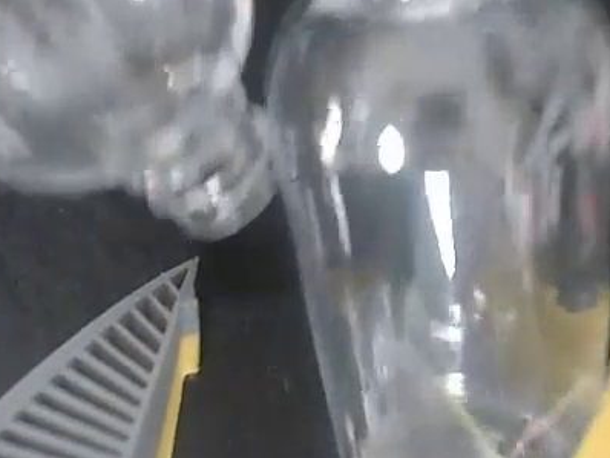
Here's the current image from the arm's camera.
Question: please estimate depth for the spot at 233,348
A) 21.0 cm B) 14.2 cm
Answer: B

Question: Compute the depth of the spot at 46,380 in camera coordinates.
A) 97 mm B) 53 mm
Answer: A

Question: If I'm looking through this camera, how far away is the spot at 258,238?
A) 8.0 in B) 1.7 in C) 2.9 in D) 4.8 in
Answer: D

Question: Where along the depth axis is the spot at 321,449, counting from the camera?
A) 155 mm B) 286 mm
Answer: A

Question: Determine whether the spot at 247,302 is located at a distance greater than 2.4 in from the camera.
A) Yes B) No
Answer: A

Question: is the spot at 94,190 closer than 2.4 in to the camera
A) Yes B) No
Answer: B

